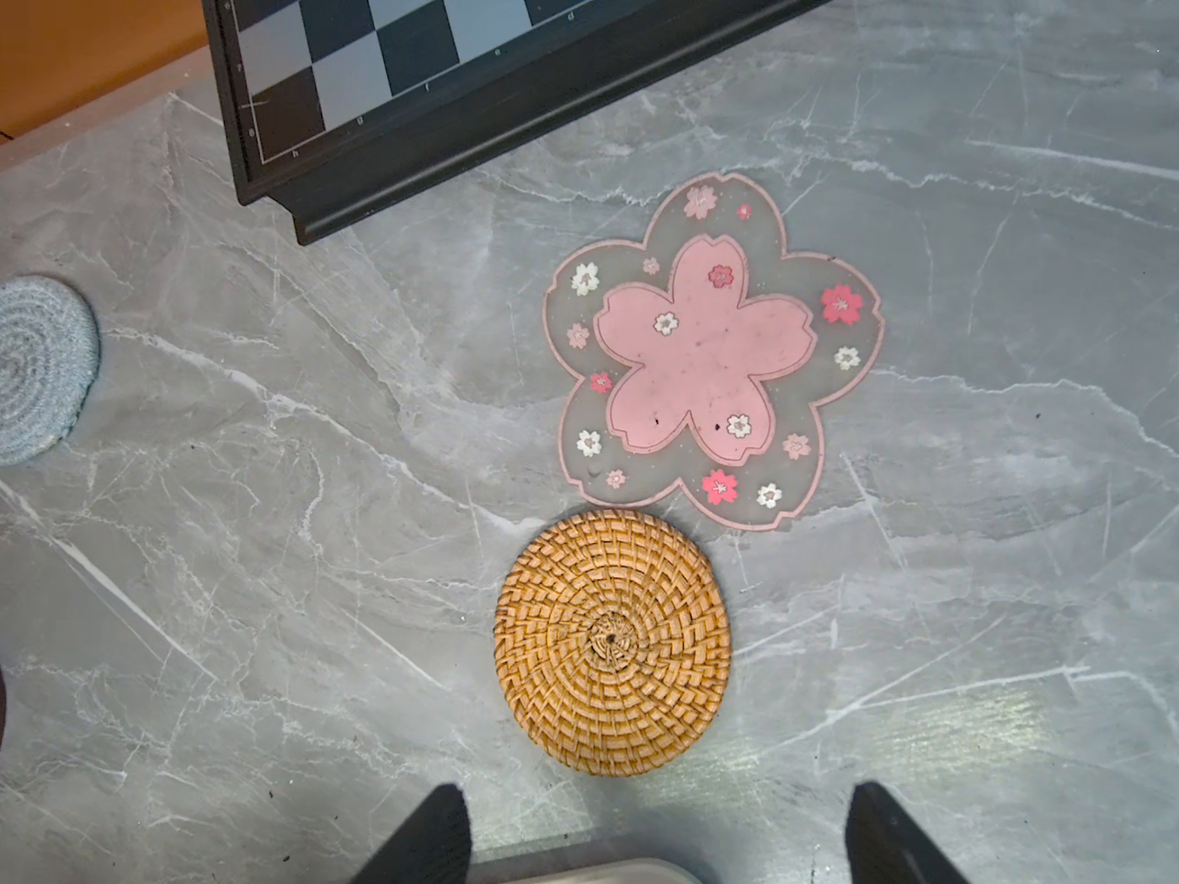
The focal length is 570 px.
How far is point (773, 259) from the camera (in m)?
0.257
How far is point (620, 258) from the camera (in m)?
0.272
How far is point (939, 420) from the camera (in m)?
0.237
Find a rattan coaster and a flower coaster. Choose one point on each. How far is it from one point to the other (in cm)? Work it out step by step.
Rattan coaster: pixel (610, 612), depth ≈ 25.1 cm
Flower coaster: pixel (712, 331), depth ≈ 25.9 cm
Gap across the image ≈ 12.7 cm
Depth gap = 25.9 − 25.1 = 0.8 cm
Distance = √(gap across the image² + depth gap²) = √(12.7² + 0.8²) = 12.7 cm
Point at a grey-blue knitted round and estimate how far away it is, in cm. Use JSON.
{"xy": [21, 355], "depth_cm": 32.8}
